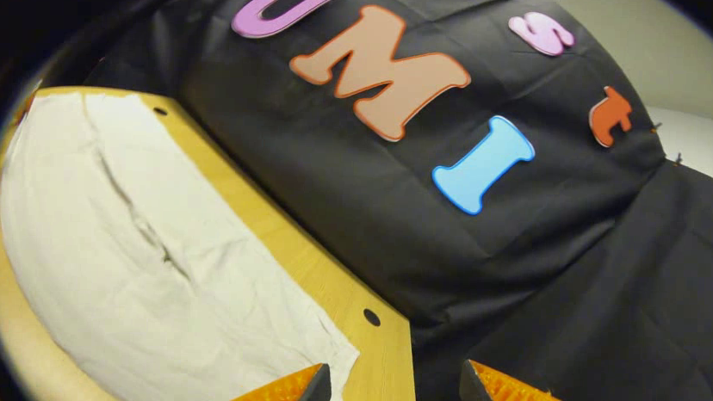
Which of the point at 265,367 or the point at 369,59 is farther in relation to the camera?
the point at 369,59

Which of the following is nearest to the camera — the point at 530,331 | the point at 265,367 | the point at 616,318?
the point at 265,367

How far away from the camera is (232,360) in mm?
259

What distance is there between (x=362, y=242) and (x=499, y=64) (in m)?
0.649

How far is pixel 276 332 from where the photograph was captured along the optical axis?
1.197ft

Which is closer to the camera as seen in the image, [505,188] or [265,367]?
[265,367]

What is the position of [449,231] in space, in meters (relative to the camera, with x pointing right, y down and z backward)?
(0.234, 0.087, -0.665)

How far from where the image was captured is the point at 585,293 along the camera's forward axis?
59.3 centimetres

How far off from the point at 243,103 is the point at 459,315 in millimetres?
933

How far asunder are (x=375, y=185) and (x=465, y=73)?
39.3 centimetres

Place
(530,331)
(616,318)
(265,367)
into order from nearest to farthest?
(265,367)
(616,318)
(530,331)

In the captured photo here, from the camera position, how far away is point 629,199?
0.634m

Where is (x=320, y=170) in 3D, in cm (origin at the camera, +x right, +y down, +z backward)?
(-8.8, -8.4, -67.1)

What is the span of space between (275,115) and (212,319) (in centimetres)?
54.8

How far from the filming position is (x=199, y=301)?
299 millimetres

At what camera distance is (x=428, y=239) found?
26.49 inches

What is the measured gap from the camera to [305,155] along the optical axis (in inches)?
26.39

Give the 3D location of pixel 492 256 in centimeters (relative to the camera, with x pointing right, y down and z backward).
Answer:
(37.8, 16.8, -68.0)

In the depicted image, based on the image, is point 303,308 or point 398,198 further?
point 398,198

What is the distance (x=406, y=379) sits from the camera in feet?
1.630

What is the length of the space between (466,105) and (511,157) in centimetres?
19.0

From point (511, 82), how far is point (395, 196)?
1.521ft

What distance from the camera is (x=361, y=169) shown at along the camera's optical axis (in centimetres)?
66.2
